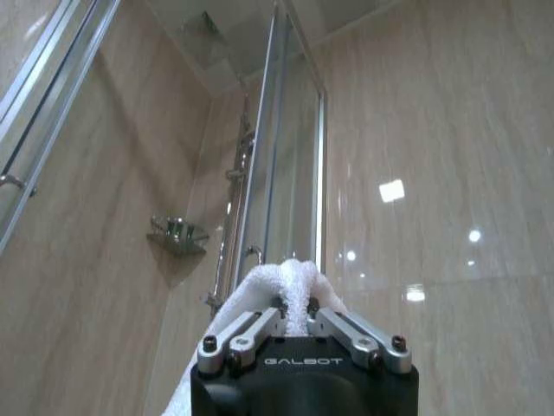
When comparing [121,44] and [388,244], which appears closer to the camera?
[388,244]

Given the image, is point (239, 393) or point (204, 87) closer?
point (239, 393)

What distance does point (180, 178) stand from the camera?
1.725m

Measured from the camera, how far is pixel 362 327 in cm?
14.9

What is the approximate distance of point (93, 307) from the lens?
119.3cm

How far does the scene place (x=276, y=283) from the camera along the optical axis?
0.213 metres

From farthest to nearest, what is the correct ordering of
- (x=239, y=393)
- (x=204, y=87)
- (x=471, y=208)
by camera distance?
(x=204, y=87) → (x=471, y=208) → (x=239, y=393)

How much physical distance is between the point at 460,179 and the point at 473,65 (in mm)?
444

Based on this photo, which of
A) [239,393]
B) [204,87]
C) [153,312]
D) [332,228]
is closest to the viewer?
[239,393]

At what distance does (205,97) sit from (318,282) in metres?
2.019

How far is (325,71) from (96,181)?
1.260 m

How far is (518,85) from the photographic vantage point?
107.4 cm

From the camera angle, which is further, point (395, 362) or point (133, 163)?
point (133, 163)

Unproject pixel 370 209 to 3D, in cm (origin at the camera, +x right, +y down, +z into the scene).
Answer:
(37.0, -1.4, 114.2)

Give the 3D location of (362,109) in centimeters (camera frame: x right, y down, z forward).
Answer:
(40.7, -38.4, 138.4)

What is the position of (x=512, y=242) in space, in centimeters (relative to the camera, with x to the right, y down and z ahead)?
(73.6, 6.7, 88.2)

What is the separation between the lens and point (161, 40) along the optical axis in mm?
1749

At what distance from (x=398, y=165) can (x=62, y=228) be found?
4.578 feet

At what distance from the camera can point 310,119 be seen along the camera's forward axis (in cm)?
140.9

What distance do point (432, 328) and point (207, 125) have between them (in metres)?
1.668

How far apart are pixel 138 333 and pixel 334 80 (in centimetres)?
140.9

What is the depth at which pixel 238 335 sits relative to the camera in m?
0.137

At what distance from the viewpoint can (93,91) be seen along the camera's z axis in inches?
52.62
